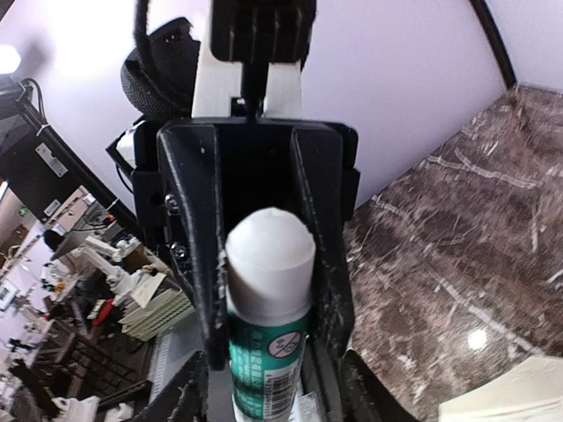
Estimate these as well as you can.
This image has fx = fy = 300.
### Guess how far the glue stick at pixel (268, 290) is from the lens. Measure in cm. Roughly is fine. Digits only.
6

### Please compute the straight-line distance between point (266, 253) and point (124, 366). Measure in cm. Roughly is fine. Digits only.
300

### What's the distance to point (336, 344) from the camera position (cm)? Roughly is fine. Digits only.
7

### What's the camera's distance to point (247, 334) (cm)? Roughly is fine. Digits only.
7

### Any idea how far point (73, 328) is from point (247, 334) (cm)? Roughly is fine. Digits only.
360

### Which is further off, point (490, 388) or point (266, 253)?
point (490, 388)

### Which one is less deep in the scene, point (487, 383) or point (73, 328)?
point (487, 383)

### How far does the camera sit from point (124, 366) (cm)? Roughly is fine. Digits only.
232

